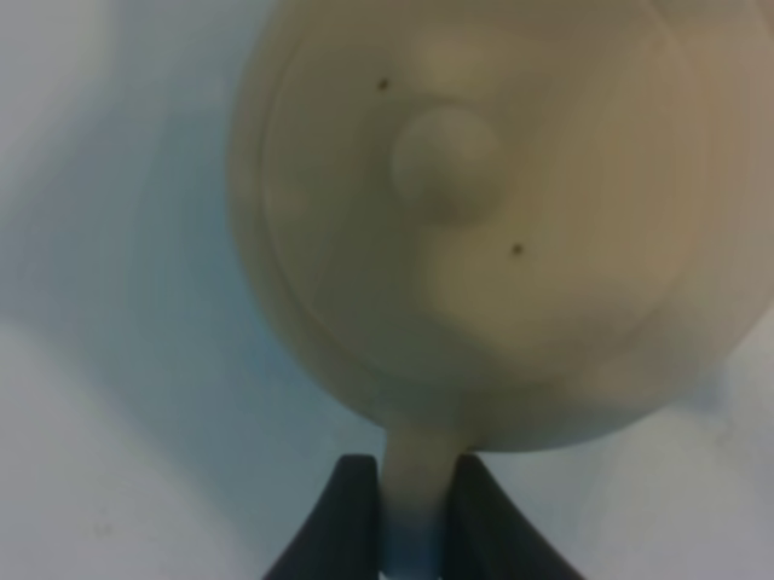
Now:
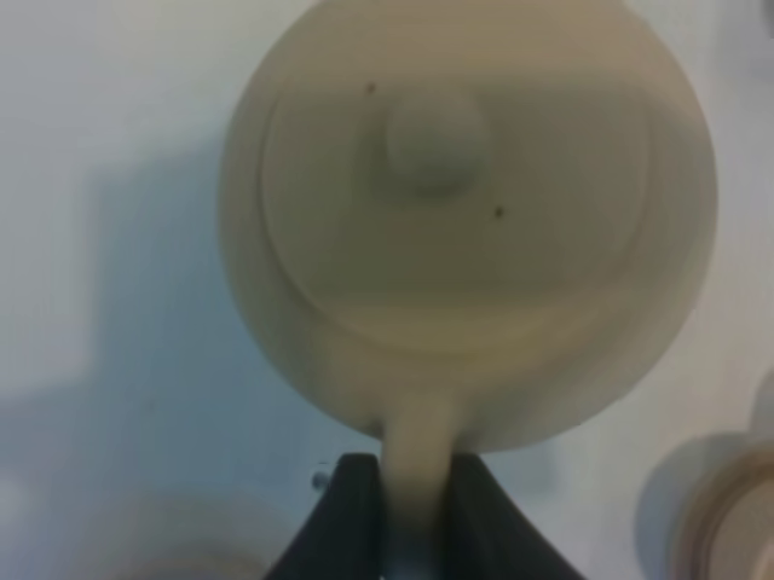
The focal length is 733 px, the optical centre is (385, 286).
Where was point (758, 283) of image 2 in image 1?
out of view
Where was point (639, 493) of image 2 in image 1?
out of view
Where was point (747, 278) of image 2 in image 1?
out of view
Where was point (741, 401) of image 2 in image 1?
out of view
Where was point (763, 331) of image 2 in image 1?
out of view
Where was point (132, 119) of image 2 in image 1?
out of view
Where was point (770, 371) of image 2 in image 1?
out of view
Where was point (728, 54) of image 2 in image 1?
out of view
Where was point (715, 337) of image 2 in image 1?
out of view
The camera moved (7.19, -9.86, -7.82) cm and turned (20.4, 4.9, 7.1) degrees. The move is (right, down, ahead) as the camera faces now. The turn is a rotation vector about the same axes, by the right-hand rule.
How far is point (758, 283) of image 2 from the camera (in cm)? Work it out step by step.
Same point in image 1: out of view, so can't triangulate
Depth by eye ≈ 21.7 cm
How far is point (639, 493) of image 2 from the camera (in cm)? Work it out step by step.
Same point in image 1: out of view, so can't triangulate
Depth by eye ≈ 21.9 cm
